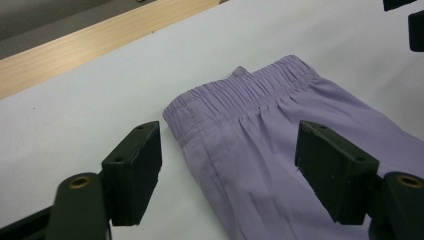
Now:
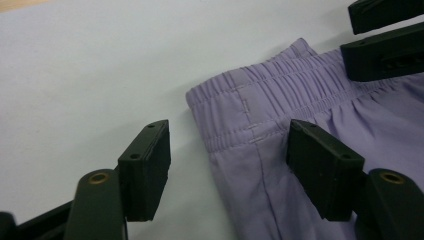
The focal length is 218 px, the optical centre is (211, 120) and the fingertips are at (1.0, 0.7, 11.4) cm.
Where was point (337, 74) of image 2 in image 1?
[263, 84]
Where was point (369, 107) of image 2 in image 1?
[288, 104]
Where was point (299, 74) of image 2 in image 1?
[233, 87]
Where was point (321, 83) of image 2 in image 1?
[251, 91]
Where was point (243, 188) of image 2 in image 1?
[199, 165]
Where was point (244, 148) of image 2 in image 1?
[195, 140]
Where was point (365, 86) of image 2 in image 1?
[285, 89]
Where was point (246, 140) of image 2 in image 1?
[195, 135]
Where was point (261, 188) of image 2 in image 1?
[209, 163]
